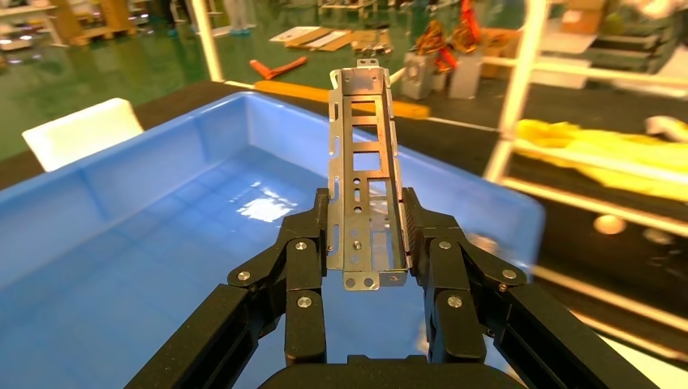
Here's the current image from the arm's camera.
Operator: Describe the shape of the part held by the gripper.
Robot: It is a long, narrow channel with rectangular cutouts and small round holes.
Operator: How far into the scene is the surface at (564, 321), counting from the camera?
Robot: 9.1 centimeters, roughly.
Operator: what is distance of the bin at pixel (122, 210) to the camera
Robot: About 33.8 centimeters.
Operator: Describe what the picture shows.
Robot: A black gripper holds a slotted metal bracket above a large blue plastic bin in a workshop with a green floor.
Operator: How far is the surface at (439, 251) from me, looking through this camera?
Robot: About 11.7 centimeters.
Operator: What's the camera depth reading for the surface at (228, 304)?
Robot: 9.7 centimeters.
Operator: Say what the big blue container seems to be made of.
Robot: Smooth plastic.
